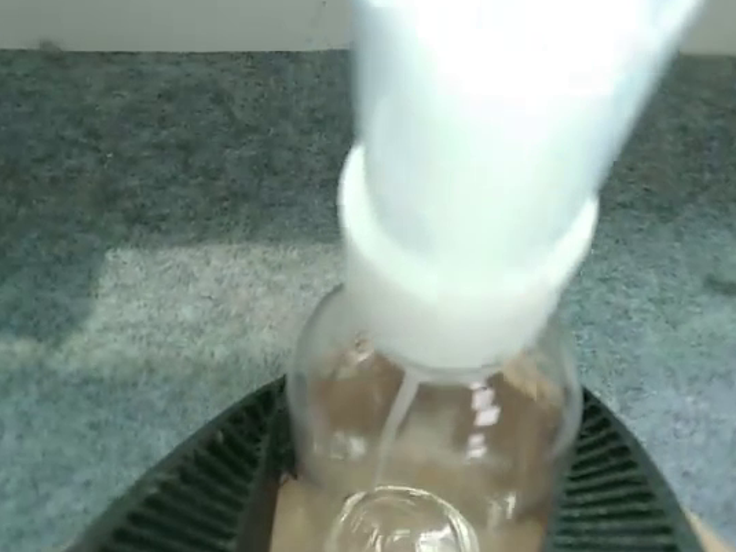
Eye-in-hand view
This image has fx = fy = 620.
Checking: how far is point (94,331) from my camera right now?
7.1 in
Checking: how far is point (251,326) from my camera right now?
7.4 in
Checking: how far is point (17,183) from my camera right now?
8.2 in
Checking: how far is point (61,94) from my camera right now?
9.2 in
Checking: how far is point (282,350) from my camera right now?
7.2 in
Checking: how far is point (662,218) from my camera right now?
8.8 in
